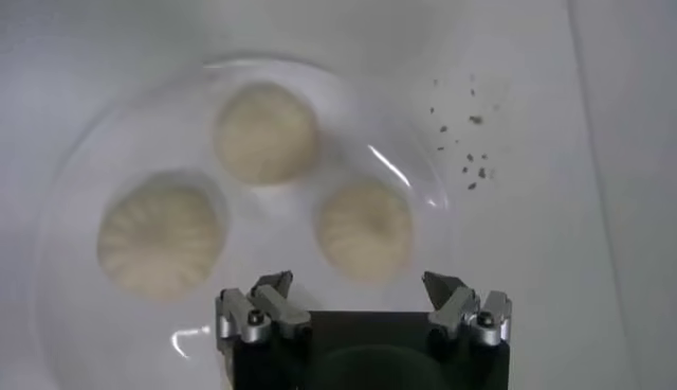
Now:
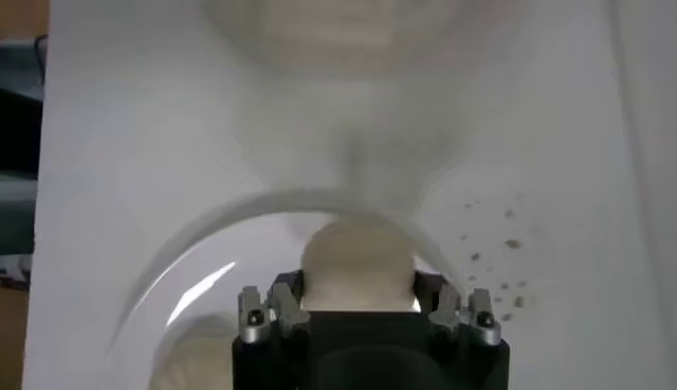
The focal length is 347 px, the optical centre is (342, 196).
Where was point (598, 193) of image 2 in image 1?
[599, 57]
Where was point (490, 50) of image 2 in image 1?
out of view
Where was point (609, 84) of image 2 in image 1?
out of view
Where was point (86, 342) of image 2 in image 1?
[15, 192]
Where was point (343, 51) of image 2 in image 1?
out of view
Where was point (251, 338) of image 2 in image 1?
on the gripper
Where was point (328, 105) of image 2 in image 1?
out of view
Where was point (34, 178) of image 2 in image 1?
out of view
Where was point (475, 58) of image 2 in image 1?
out of view
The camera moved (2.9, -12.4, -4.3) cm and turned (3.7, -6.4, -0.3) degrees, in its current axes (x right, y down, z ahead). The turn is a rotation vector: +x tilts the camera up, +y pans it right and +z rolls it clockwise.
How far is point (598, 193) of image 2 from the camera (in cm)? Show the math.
Same point in image 1: (599, 57)
Lens distortion: small
Corrected for the turn = (599, 57) rotated by (-3.7, 6.4, 0.3) degrees = (658, 72)
Parallax in y = 72 - 193 = -121 px
Pixels from centre = 72 - 196 = -124 px
Depth = (focal length * move down - pixels from centre * move ahead) / parallax = (347 * (-12.4) - (-124) * (-4.3)) / (-121) = (-4302.8 - 533.2) / (-121) = -4836 / (-121) = 40.0 cm
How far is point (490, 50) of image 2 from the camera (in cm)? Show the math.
Same point in image 1: out of view, so can't triangulate
Estimated depth ≈ 40.7 cm
